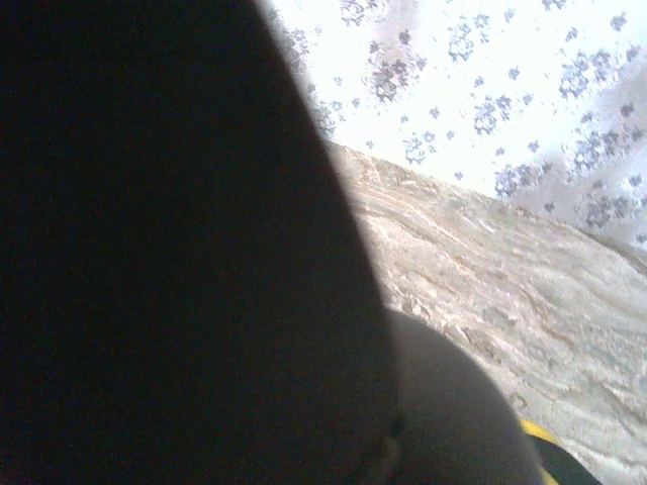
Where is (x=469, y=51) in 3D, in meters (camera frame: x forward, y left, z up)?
(0.395, -0.146, 0.194)

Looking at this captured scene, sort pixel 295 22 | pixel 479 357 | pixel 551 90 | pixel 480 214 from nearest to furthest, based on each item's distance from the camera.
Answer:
pixel 479 357, pixel 551 90, pixel 295 22, pixel 480 214

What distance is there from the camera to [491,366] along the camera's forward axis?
12.82 inches

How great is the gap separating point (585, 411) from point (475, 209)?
237 mm

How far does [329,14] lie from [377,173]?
18.0 cm

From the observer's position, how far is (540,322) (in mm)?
369

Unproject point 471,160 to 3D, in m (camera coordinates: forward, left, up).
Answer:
(0.471, -0.175, 0.099)

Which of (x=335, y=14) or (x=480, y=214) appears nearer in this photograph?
(x=335, y=14)

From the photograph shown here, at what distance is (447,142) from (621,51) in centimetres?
17.6

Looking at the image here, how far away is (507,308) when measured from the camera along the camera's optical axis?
0.373 m

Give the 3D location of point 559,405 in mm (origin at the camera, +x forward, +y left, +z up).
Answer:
(314, -188, -131)

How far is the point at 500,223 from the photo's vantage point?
1.512ft

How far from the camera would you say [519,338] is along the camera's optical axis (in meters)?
0.351

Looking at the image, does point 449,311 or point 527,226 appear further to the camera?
point 527,226

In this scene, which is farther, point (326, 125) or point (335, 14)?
point (326, 125)

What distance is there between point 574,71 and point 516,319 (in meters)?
0.249

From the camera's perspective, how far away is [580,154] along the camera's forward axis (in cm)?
43.0

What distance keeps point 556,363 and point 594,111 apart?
10.11 inches

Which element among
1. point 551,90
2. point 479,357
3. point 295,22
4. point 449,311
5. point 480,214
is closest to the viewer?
point 479,357

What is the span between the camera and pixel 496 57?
1.286ft

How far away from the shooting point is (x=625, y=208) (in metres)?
0.455

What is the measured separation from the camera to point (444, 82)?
0.422m

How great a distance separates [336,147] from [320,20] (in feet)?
0.471
